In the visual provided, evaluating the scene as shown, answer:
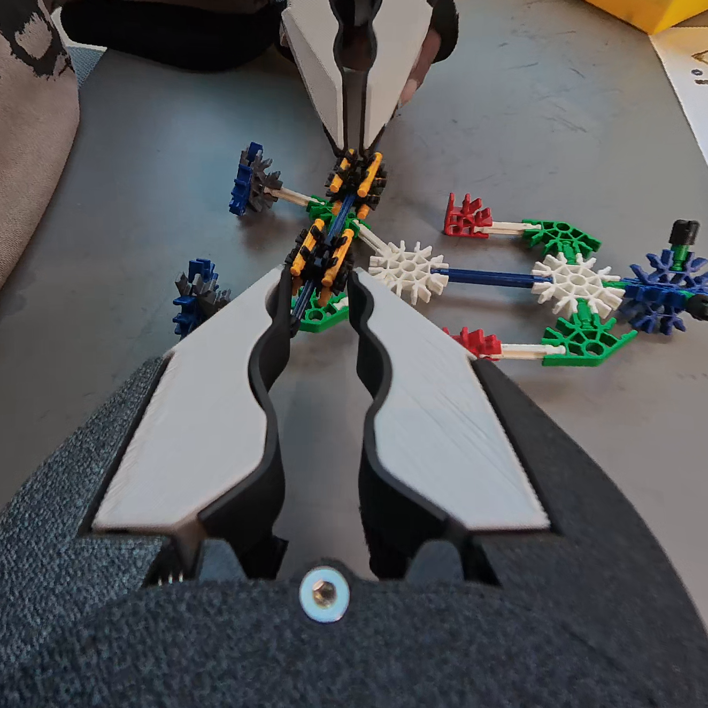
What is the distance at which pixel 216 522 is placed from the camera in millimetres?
66

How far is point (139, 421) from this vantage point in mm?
79

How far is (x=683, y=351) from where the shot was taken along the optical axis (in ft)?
0.67

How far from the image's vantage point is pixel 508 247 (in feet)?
0.75

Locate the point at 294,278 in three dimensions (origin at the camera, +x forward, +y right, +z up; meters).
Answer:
(0.143, -0.021, 0.026)

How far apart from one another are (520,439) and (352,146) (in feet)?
0.51

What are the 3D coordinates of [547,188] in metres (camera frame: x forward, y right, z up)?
(0.247, 0.109, 0.096)

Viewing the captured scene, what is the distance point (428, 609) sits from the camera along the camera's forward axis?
0.177ft

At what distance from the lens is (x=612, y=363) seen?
20.1 cm

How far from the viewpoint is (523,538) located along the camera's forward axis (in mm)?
67

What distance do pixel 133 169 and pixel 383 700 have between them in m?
0.28

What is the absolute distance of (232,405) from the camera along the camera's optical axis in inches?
3.29

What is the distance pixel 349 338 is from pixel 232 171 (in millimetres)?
133

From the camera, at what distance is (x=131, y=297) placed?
0.21 meters

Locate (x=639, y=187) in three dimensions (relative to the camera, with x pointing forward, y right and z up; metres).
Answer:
(0.248, 0.160, 0.095)
